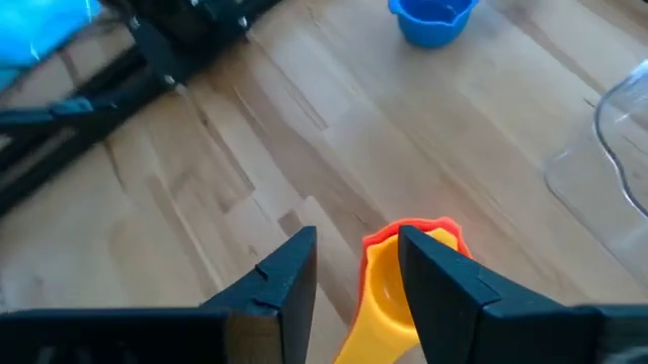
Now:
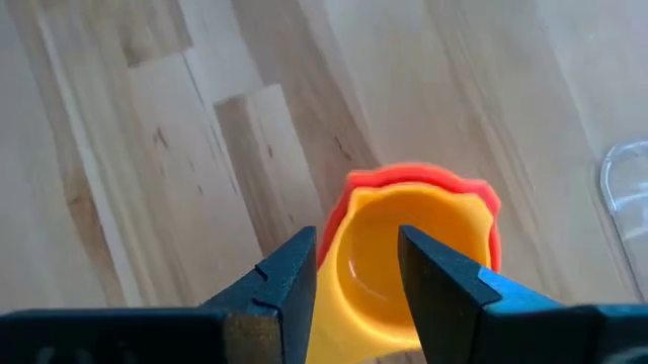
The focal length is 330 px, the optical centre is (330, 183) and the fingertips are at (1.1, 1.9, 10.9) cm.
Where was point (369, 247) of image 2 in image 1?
[394, 281]
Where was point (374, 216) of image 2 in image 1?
[389, 263]
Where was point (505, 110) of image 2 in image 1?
[464, 162]
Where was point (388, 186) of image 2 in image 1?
[386, 239]
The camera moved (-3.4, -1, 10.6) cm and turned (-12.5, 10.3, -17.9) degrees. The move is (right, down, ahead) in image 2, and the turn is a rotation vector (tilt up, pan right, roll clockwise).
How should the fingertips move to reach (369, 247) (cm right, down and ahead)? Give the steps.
Same point in image 1: (394, 281)
Lens distortion: small
With the camera's turn undone = (394, 281) rotated by (12.5, -10.3, 17.9) degrees = (313, 212)
Parallax in x = 313 - 369 = -56 px
Pixels from centre = 313 - 330 = -17 px
Depth = (focal length × move right - pixels from centre × move ahead) / parallax = (330 × (-3.4) - (-17) × 10.6) / (-56) = (-1122 - (-180.2)) / (-56) = -941.8 / (-56) = 16.8 cm
Right of the camera = (x - centre x) × depth / focal length = (369 - 330) × 16.8 / 330 = 2.0 cm
Down from the camera = (y - centre y) × depth / focal length = (247 - 183) × 16.8 / 330 = 3.3 cm
From the fingertips = (right, down, depth) - fingertips = (2.0, 3.3, 16.8) - (1.1, 1.9, 10.9) = (0.9, 1.4, 5.9) cm
Would closing now pinch that exact spot? no
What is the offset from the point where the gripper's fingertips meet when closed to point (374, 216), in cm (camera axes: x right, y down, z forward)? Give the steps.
Same point in image 1: (389, 263)
Lens distortion: small
With the camera's turn undone = (389, 263) rotated by (12.5, -10.3, 17.9) degrees = (314, 195)
Parallax in x = 314 - 374 = -60 px
Pixels from centre = 314 - 330 = -16 px
Depth = (focal length × move right - pixels from centre × move ahead) / parallax = (330 × (-3.4) - (-16) × 10.6) / (-60) = (-1122 - (-169.6)) / (-60) = -952.4 / (-60) = 15.9 cm
Right of the camera = (x - centre x) × depth / focal length = (374 - 330) × 15.9 / 330 = 2.1 cm
Down from the camera = (y - centre y) × depth / focal length = (216 - 183) × 15.9 / 330 = 1.6 cm
From the fingertips = (right, down, depth) - fingertips = (2.1, 1.6, 15.9) - (1.1, 1.9, 10.9) = (1.0, -0.3, 5.0) cm
Would closing now pinch that exact spot? no
